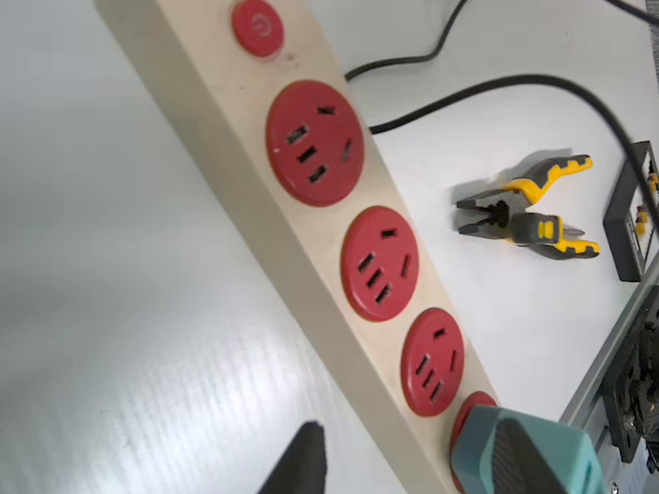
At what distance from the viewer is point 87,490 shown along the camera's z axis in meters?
0.134

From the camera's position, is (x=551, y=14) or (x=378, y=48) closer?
(x=378, y=48)

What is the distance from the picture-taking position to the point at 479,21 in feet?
0.834

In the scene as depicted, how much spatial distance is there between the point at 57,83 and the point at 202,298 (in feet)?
0.220

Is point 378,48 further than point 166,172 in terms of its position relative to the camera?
Yes

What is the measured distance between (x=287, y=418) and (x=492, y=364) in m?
0.135

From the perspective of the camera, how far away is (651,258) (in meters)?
0.468

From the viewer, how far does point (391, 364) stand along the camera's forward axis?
163 millimetres

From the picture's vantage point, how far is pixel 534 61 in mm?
301

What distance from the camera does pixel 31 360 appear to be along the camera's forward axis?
12.6 centimetres

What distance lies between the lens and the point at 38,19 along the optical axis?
0.410 ft

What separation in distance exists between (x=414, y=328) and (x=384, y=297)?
0.020 metres

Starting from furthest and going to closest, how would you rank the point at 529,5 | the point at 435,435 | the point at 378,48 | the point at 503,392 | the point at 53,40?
the point at 529,5
the point at 503,392
the point at 378,48
the point at 435,435
the point at 53,40

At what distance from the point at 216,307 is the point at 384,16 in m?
0.141

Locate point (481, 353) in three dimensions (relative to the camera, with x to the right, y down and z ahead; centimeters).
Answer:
(8.5, 5.4, 24.7)

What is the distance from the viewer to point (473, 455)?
168mm

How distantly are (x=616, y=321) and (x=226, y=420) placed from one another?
0.375 metres

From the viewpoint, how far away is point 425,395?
170 mm

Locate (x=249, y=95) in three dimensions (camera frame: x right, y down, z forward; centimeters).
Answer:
(-2.2, -4.1, 13.1)

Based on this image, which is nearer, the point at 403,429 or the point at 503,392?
the point at 403,429

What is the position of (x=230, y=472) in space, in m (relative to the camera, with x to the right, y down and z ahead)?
(-0.028, 0.064, 0.158)

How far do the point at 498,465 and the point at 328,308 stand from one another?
0.074 metres

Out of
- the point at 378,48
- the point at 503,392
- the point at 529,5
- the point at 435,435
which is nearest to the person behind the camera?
the point at 435,435
